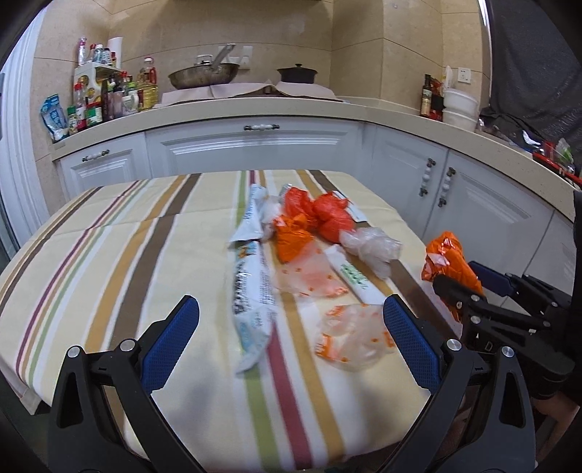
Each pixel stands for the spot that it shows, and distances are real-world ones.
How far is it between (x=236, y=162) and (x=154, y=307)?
62.5 cm

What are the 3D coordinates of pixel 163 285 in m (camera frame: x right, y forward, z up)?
(-0.132, 0.200, -0.051)

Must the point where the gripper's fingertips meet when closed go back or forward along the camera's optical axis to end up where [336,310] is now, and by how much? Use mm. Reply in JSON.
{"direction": "forward", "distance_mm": 34}

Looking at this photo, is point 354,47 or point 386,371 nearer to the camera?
point 386,371

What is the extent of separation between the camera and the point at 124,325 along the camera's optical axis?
5.97 inches

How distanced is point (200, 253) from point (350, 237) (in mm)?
169

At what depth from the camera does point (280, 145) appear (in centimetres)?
73.1

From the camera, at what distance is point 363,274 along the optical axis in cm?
22.8

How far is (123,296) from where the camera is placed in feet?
0.587

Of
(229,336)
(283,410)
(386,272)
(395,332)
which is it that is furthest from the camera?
(386,272)

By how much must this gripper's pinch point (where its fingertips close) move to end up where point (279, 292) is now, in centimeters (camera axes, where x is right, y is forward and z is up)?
(-1.2, 7.5, -1.9)

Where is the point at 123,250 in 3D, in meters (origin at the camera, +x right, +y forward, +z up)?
(-0.225, 0.238, -0.020)

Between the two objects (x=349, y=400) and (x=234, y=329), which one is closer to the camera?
(x=349, y=400)

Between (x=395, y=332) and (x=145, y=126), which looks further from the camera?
(x=145, y=126)

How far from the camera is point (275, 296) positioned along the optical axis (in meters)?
0.201

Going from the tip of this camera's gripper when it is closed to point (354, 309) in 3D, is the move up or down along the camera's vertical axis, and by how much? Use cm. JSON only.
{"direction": "down", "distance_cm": 2.2}

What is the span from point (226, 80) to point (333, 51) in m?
0.739

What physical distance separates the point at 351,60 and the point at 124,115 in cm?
109.1

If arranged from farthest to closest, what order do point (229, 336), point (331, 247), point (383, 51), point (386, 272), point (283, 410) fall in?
point (383, 51), point (331, 247), point (386, 272), point (229, 336), point (283, 410)

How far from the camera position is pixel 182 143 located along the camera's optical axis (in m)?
0.618

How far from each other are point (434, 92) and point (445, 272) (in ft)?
3.436

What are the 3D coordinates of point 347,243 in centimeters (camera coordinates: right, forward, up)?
(5.8, 23.1, -0.9)

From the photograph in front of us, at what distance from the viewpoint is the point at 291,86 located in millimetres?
771

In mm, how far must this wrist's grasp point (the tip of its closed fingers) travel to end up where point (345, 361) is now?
66

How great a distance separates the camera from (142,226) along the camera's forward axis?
28.7 cm

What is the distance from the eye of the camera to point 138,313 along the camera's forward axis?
0.166 meters

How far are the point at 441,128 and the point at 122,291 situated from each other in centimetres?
71.9
